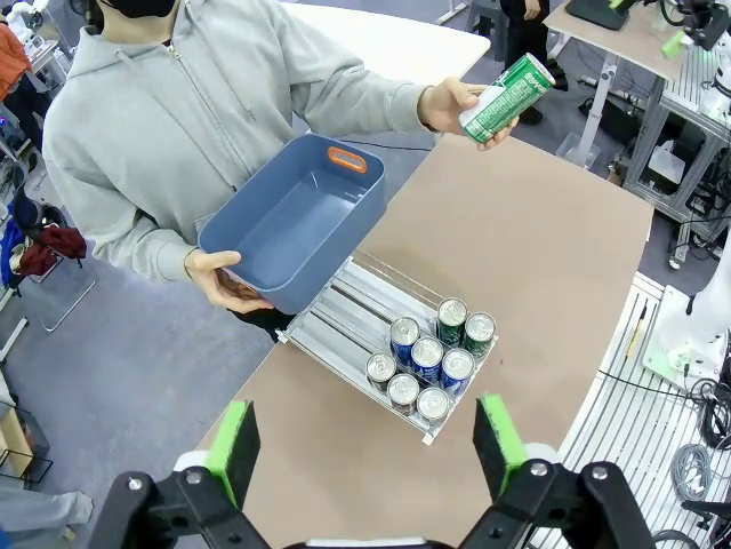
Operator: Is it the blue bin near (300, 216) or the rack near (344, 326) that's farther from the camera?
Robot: The rack.
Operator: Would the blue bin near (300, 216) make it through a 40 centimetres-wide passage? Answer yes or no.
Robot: Yes.
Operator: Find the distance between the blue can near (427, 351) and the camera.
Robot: 65.1 centimetres.
